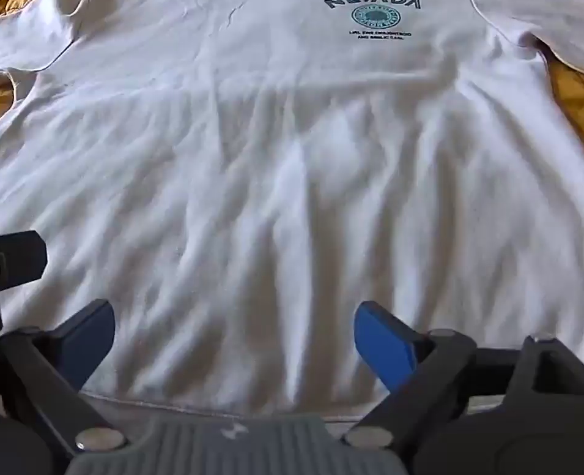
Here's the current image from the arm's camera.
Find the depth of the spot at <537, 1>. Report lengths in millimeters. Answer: 399 mm
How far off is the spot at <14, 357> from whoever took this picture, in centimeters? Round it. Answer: 7 cm
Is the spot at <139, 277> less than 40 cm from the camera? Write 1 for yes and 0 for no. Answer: 1
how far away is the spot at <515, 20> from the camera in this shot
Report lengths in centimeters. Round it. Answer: 38 cm
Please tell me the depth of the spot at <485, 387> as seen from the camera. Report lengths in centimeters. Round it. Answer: 9 cm
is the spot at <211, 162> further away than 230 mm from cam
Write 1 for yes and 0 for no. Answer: 1
